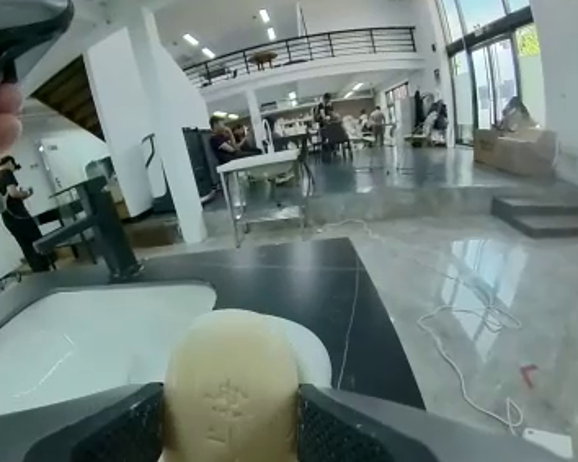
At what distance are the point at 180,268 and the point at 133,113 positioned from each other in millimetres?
3324

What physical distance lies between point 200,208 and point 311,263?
8.122 feet

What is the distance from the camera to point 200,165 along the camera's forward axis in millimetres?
3035

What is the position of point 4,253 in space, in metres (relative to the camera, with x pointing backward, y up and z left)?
(-2.384, -0.201, 4.630)

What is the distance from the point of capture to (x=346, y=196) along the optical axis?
8.277 feet

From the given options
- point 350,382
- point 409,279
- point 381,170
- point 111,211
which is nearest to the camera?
point 350,382

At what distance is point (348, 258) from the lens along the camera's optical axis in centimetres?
35.2

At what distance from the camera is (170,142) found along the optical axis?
2.239m

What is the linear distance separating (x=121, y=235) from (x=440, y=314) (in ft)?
4.974

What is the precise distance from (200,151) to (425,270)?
281.5cm

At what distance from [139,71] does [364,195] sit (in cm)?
255.0

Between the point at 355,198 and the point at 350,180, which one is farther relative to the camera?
the point at 350,180

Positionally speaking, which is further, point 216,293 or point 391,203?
point 391,203

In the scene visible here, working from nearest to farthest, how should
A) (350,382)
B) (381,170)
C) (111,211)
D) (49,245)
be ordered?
(350,382)
(49,245)
(111,211)
(381,170)

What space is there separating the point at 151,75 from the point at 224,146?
4.155ft

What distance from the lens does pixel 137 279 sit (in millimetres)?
344

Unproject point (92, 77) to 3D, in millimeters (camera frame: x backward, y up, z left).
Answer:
(-2125, 1934, 2157)

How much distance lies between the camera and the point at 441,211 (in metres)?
2.535

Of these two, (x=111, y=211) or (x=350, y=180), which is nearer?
(x=111, y=211)

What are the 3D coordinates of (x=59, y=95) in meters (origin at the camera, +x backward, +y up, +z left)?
(-2.563, 2.270, 3.297)

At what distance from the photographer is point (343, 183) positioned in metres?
3.003

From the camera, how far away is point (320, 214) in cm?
257.1

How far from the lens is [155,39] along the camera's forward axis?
202.5 cm
